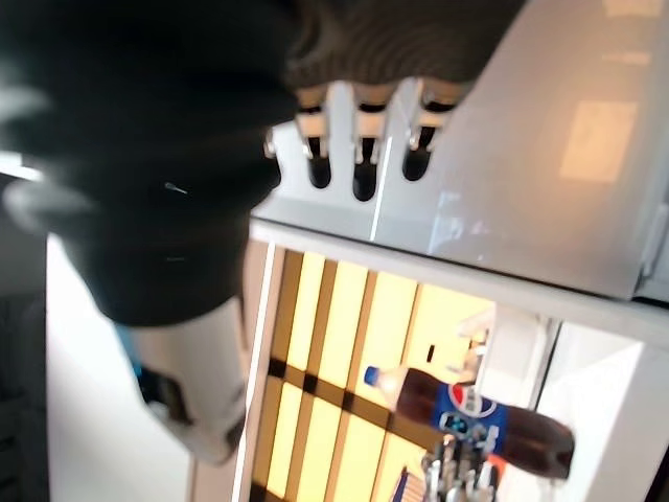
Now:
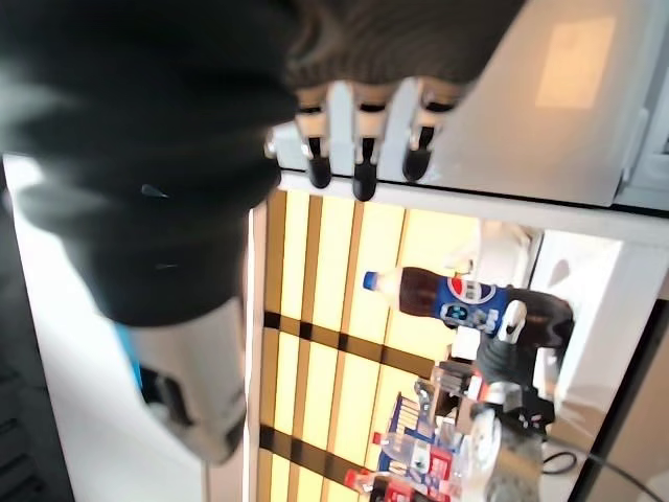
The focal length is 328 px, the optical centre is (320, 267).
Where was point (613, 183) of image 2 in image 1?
[633, 276]
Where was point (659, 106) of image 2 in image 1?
out of view
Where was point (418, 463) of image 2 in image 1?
out of view
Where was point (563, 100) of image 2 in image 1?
[578, 188]
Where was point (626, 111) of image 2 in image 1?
[646, 204]
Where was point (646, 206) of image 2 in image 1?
out of view
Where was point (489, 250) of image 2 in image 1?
[505, 324]
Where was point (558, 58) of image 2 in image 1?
[572, 147]
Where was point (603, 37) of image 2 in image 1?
[620, 129]
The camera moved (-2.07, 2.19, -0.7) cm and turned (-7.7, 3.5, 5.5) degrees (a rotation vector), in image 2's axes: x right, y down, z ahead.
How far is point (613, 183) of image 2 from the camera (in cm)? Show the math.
In image 1: (633, 276)
Lens distortion: small
With the camera's turn undone = (633, 276) rotated by (7.7, -3.5, -5.5) degrees = (597, 205)
Shift in y = 205 - 183 = 22 px
Pixels from centre = 205 - 267 = -62 px
Depth = (focal length * move down - pixels from centre * move ahead) / shift = (328 * 2.19 - (-62) * (-0.7)) / 22 = (718.32 - 43.4) / 22 = 674.92 / 22 = 30.7 cm
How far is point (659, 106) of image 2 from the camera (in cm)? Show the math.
In image 1: out of view, so can't triangulate
Depth: about 30.3 cm
